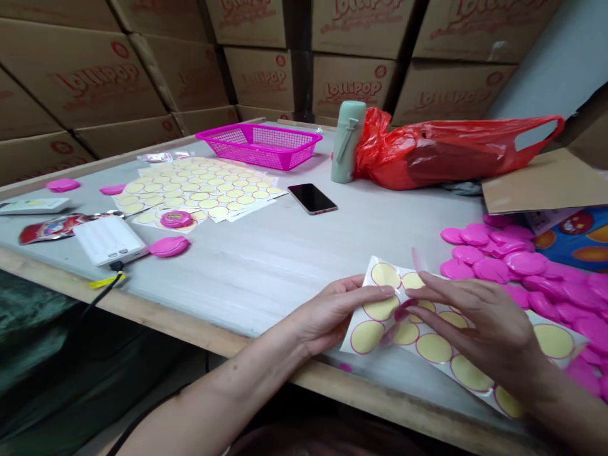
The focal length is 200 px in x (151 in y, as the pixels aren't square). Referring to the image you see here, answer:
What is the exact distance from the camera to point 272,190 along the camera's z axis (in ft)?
1.773

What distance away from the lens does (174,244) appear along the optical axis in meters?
0.386

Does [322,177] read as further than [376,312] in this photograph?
Yes

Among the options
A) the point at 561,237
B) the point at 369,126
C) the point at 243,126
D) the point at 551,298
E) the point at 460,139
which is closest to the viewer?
the point at 551,298

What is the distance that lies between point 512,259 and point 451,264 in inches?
4.20

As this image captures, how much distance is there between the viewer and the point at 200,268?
36.2cm

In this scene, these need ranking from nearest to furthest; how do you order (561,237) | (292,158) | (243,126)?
(561,237) < (292,158) < (243,126)

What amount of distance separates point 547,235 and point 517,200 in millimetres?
120

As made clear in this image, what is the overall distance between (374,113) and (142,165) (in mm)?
705

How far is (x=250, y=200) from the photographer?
504 mm

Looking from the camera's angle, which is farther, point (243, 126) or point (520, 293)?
point (243, 126)

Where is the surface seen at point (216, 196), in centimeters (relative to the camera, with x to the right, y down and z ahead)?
(-20.5, -9.9, 50.9)

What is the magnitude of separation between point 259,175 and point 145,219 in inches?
12.17

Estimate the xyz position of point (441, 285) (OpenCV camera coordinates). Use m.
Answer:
(0.118, 0.065, 0.157)

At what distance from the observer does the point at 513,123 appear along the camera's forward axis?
0.366m

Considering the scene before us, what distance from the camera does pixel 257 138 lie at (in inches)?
32.16

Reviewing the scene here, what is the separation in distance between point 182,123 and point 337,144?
1257 millimetres

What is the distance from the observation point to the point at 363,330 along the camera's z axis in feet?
0.622

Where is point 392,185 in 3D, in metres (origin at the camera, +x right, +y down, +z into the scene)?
(0.249, -0.160, 0.532)

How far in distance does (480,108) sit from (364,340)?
1.521 metres

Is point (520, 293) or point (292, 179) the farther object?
point (292, 179)

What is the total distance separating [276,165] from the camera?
2.118 ft

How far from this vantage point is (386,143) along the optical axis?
1.593 ft
